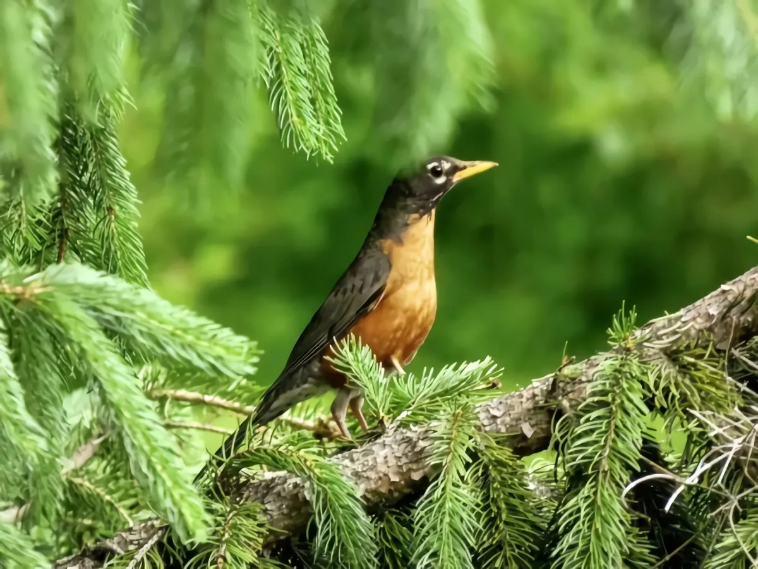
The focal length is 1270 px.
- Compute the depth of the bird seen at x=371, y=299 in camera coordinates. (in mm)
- That's 732 mm.
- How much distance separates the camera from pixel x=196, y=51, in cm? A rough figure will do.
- 41 cm or so.
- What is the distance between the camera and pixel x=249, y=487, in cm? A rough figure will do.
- The camera is 55 cm from pixel x=249, y=487.
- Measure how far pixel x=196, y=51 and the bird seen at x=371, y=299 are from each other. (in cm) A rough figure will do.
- About 33 cm, straight-line.
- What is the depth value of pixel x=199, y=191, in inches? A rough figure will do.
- That's 17 in.
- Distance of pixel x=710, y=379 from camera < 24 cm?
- No
